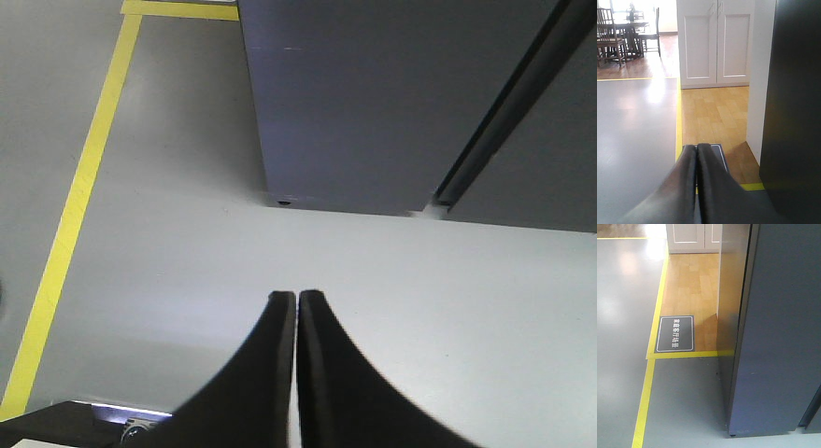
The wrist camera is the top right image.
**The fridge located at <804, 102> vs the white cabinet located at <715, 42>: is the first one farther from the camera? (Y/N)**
N

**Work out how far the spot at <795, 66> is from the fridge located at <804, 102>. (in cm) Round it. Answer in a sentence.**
The distance of the spot at <795, 66> from the fridge located at <804, 102> is about 14 cm.

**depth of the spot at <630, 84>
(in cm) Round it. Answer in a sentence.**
The spot at <630, 84> appears at a camera distance of 278 cm.

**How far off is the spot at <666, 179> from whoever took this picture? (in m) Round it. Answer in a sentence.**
The spot at <666, 179> sits 0.08 m from the camera.

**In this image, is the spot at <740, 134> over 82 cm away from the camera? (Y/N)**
Y

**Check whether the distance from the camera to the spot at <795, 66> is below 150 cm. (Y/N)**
Y

